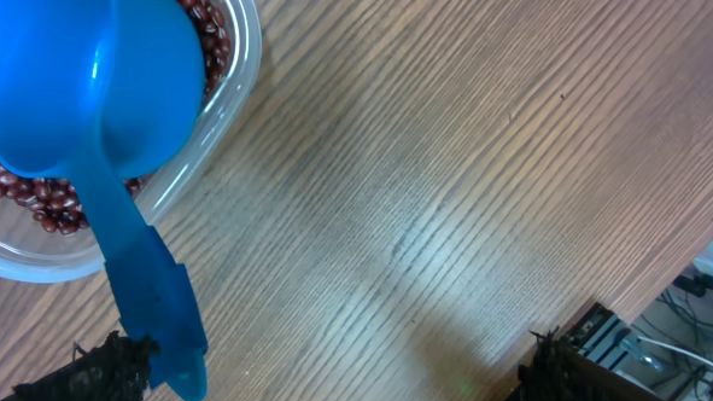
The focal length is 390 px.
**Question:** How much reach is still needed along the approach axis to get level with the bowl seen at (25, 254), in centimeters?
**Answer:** 7.1 centimeters

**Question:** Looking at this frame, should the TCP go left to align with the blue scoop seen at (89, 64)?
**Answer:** yes

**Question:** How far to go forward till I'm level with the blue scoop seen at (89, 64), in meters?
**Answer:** 0.059 meters

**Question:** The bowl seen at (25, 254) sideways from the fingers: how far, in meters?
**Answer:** left by 0.136 meters

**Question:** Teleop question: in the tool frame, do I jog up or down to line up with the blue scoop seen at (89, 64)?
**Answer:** up

